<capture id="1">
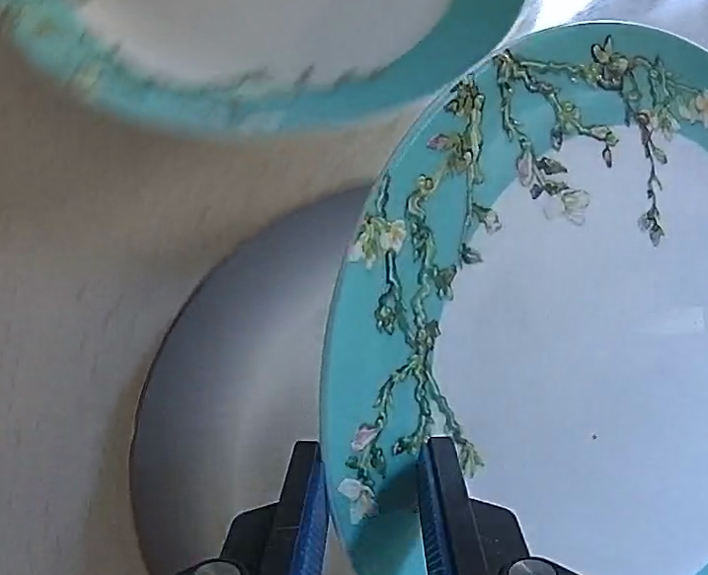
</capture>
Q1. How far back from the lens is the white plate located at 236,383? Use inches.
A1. From the viewpoint of this photo, the white plate located at 236,383 is 9.1 inches away.

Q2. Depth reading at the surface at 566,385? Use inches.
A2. The surface at 566,385 appears at a camera distance of 5.9 inches.

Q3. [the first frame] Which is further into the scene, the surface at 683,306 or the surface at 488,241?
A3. Depth comparison of the surface at 683,306 and the surface at 488,241: the farther is the surface at 683,306.

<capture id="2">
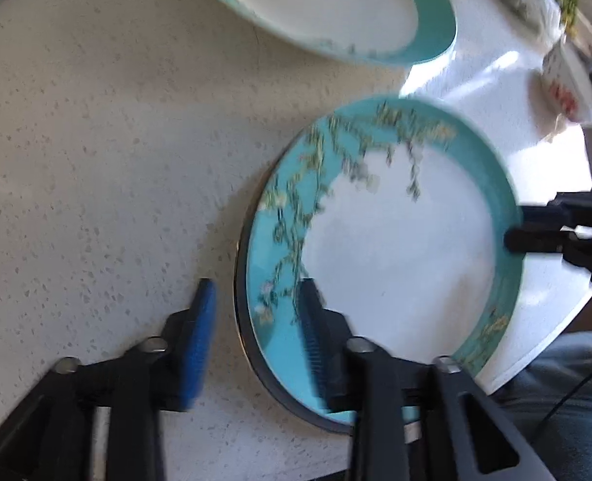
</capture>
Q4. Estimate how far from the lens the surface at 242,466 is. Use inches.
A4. Relative to the camera, the surface at 242,466 sits at a depth of 6.5 inches.

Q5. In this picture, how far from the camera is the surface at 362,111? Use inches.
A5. Seen from the camera, the surface at 362,111 lies at a depth of 6.4 inches.

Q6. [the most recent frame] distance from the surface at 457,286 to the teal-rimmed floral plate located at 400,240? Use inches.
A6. The straight-line distance between the surface at 457,286 and the teal-rimmed floral plate located at 400,240 is 2.7 inches.

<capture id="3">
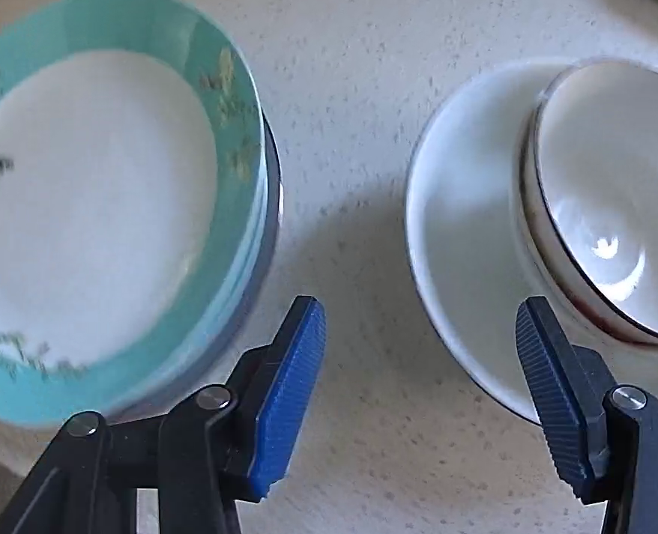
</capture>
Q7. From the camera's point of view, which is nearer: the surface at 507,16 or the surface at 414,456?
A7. Of the surface at 507,16 and the surface at 414,456, the one in front from the camera's view is the surface at 414,456.

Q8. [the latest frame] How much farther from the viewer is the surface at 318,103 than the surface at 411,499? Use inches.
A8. Behind the surface at 411,499, at a greater camera distance, sits the surface at 318,103, by 2.3 inches.

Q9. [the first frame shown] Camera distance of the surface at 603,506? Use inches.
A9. The surface at 603,506 is at a depth of 6.1 inches.

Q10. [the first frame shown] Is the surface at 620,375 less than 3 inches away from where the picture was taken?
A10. No.

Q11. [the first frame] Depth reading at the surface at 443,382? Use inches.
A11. The distance from the camera to the surface at 443,382 comes out to 5.3 inches.

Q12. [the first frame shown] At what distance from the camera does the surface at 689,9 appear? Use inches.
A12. From where the picture was taken, the surface at 689,9 is about 13.2 inches away.

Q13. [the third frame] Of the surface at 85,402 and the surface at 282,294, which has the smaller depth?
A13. Of the surface at 85,402 and the surface at 282,294, nearest the camera position is the surface at 85,402.

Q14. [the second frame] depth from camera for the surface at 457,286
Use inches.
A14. From the lens, the surface at 457,286 is about 7.8 inches away.

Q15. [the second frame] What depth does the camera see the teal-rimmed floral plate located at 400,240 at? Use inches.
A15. The estimated depth of the teal-rimmed floral plate located at 400,240 from the camera is 7.0 inches.

